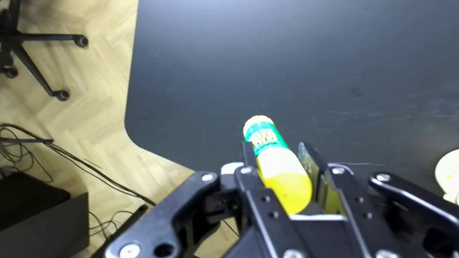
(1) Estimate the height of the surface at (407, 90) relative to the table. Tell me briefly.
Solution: Its height is 0 mm.
